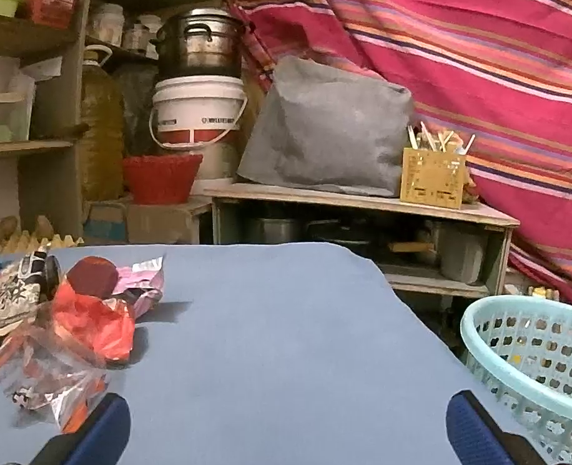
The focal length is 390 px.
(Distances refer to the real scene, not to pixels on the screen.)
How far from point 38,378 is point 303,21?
4.214ft

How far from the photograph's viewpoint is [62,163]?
899mm

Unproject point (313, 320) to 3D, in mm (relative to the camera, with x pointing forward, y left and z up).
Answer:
(383, -28, -90)

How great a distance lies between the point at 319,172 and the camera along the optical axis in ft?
3.328

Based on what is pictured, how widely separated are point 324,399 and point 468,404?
180 mm

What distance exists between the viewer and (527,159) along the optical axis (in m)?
1.065

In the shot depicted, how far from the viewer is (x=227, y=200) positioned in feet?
3.146

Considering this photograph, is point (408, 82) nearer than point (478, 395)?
No

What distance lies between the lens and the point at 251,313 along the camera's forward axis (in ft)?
1.299

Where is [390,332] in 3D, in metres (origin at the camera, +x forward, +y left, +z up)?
(0.356, -0.103, -0.096)

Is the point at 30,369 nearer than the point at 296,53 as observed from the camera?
Yes

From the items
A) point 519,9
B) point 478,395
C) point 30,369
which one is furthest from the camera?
point 519,9

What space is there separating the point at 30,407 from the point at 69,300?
98mm

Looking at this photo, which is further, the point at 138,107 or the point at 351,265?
the point at 138,107

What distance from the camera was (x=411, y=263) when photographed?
1029 mm

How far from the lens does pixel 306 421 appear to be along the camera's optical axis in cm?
22.9

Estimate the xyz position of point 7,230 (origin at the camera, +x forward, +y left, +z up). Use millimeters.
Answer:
(866, 774, 30)

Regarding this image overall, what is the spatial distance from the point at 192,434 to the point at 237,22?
1.204 meters

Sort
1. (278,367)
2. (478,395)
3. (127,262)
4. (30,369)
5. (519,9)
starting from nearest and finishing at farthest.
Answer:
(30,369)
(478,395)
(278,367)
(127,262)
(519,9)

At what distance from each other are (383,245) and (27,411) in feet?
2.999

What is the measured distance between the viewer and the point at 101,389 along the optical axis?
243mm

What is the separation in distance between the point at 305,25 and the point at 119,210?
2.774 ft

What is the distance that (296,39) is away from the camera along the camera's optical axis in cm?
121.5
